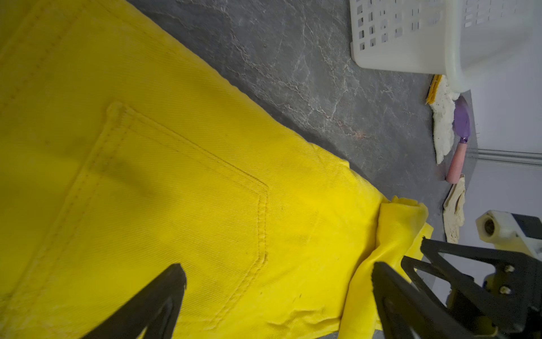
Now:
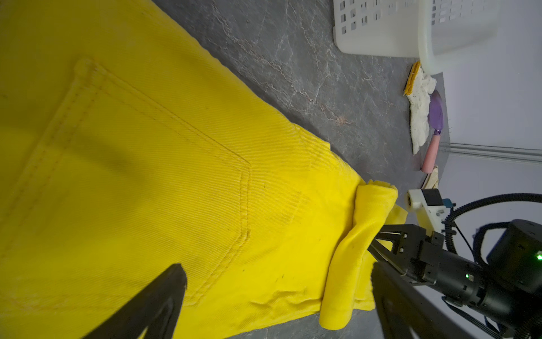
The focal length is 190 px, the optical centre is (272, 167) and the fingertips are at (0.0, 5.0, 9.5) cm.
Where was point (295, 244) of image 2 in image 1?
[312, 265]
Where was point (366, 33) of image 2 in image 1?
[387, 50]
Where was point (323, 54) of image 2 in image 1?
[341, 70]
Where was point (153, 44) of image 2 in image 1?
[176, 80]
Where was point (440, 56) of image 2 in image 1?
[468, 71]
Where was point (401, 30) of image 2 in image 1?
[426, 48]
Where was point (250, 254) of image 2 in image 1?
[268, 277]
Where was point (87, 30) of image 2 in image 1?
[117, 74]
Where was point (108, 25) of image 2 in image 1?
[135, 67]
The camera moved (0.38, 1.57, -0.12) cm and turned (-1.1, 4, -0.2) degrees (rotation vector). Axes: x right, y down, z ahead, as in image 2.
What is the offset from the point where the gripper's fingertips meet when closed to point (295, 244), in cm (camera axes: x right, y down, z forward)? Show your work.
Match in image 1: (312, 265)
Lens distortion: small, but non-square pixels can throw off triangulation
Depth ~ 22.5 cm
Right of the camera ~ 2.7 cm
Down from the camera ~ 8.6 cm
Offset = (right, down, depth) - fingertips = (2.7, 8.6, 22.5) - (0.0, 5.0, 9.5) = (2.7, 3.6, 13.0) cm
Would the fingertips close on that exact spot? no
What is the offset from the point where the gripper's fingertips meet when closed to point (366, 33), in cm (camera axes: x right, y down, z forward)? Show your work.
Match in image 1: (387, 50)
Lens distortion: small, but non-square pixels can throw off triangulation
Depth ~ 18.6 cm
Right of the camera ~ 9.3 cm
Down from the camera ~ -12.2 cm
Offset = (right, down, depth) - fingertips = (9.3, -12.2, 18.6) - (0.0, 5.0, 9.5) = (9.3, -17.2, 9.1) cm
Would the fingertips close on that exact spot? no
